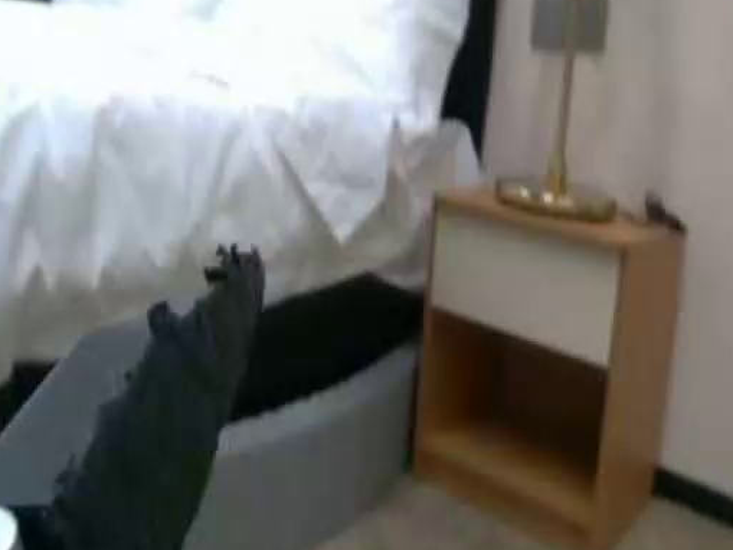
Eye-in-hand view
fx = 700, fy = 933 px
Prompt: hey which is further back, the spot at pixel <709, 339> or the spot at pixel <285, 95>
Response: the spot at pixel <709, 339>

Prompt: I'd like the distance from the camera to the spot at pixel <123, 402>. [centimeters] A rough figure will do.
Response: 9 cm

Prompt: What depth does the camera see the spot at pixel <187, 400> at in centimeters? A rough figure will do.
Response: 10 cm

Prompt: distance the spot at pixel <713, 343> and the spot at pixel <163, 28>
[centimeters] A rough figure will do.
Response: 115 cm

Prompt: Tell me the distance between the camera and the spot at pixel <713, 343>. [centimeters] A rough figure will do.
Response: 128 cm

